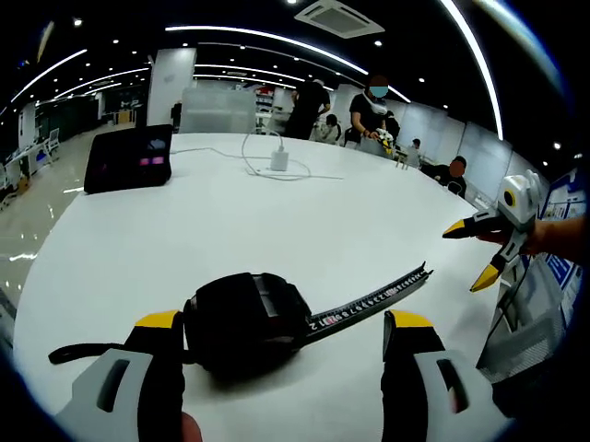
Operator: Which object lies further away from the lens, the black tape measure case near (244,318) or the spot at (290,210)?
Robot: the spot at (290,210)
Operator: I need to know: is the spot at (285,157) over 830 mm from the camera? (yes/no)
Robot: no
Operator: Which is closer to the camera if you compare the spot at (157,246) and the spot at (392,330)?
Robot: the spot at (392,330)
